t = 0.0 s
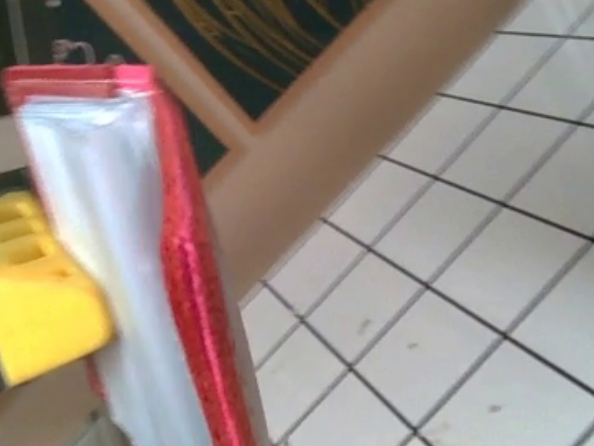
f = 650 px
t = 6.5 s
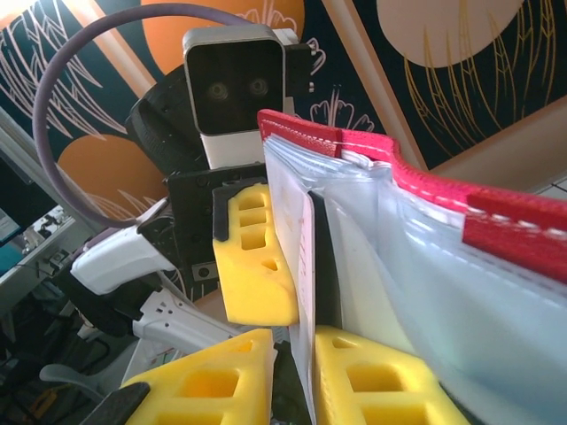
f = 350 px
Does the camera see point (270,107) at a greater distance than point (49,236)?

nope

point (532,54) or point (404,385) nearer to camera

point (404,385)

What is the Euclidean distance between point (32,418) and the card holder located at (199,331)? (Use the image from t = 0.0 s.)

around 808 mm

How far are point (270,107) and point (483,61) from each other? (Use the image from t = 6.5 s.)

around 626 mm

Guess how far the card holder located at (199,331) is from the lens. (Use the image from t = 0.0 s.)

around 59 mm

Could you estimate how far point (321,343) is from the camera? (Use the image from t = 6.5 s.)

around 78 mm

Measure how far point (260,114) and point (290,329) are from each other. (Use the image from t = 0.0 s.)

around 265 mm

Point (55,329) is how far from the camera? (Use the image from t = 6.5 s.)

around 2713 mm

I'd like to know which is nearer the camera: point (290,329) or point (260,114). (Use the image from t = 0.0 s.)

point (290,329)

